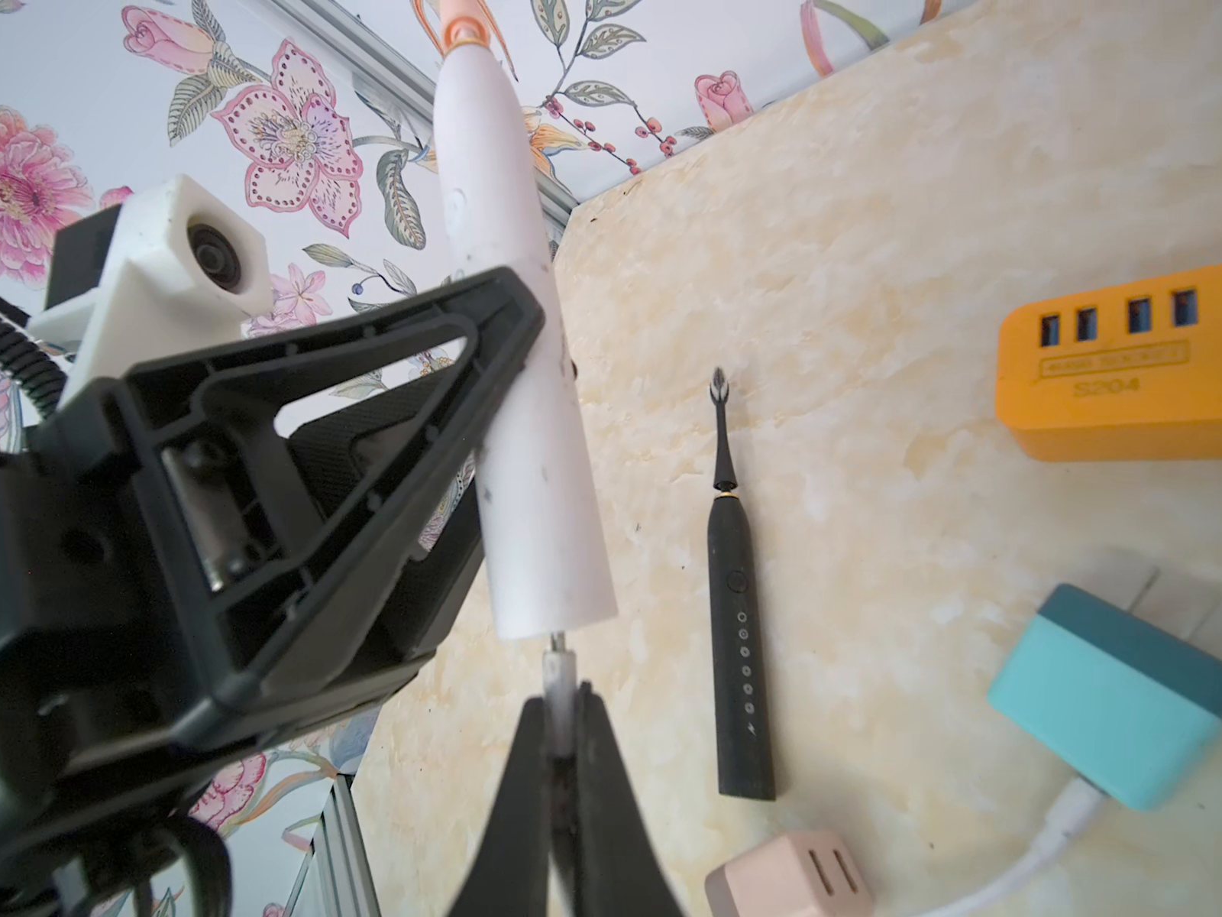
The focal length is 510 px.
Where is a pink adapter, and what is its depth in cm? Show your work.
Pixel: (790, 876)
Edges: (711, 873), (861, 873)
Span in pixels = 861 - 711 = 150 px
Physical span ≈ 5.5 cm
Depth = focal length * physical span / span in pixels = 510 * 5.5 / 150 = 18.7 cm
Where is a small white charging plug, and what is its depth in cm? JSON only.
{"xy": [559, 672], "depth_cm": 8.6}
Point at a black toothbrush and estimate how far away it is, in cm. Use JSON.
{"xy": [737, 589], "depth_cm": 25.7}
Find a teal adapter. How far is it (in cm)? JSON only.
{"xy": [1116, 695], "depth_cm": 14.3}
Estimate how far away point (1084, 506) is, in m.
0.183
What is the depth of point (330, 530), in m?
0.081
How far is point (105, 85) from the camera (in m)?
0.472
